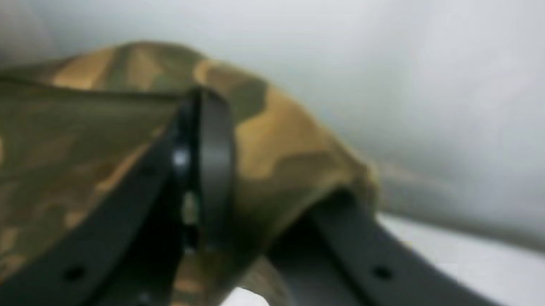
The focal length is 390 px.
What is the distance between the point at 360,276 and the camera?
0.199ft

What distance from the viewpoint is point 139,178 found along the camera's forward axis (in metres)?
0.082

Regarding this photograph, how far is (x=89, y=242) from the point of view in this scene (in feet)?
0.208

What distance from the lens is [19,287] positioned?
52 millimetres

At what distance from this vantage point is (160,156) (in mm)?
89

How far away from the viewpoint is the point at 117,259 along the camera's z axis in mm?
60

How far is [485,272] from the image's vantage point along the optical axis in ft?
1.704

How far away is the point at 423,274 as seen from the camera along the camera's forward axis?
0.063 metres

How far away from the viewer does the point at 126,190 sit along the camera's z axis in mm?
78
